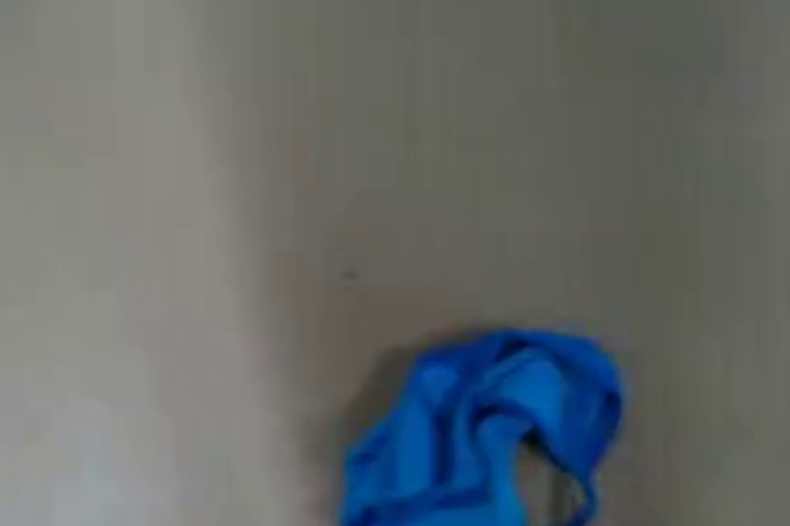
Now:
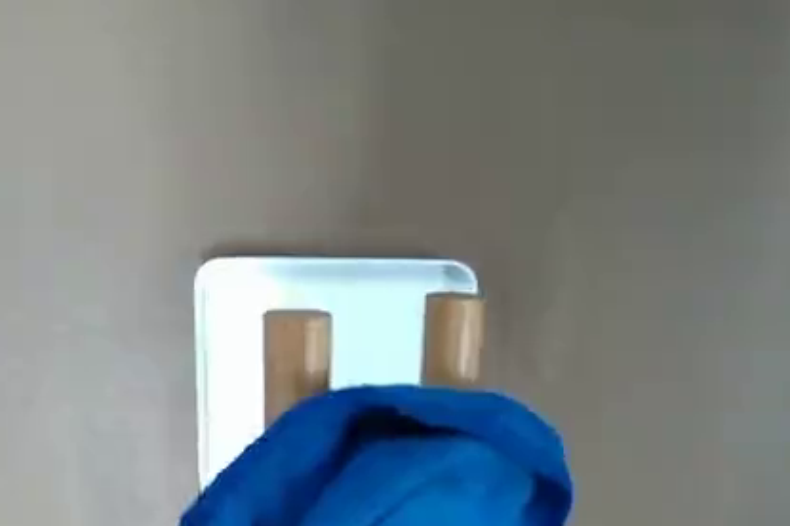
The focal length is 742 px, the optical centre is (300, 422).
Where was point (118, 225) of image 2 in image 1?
out of view
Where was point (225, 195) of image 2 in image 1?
out of view
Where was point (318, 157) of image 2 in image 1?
out of view
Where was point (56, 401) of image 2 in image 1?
out of view
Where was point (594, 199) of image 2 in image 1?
out of view
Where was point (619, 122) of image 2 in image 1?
out of view
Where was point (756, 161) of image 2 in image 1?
[85, 309]
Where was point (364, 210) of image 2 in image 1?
out of view
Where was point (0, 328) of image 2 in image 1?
out of view
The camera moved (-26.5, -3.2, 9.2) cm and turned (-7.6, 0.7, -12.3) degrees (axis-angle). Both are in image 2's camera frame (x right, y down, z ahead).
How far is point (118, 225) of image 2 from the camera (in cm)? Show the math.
Same point in image 1: out of view, so can't triangulate
Estimated depth ≈ 27.9 cm
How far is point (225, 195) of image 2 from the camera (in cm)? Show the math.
Same point in image 1: out of view, so can't triangulate
Estimated depth ≈ 27.6 cm
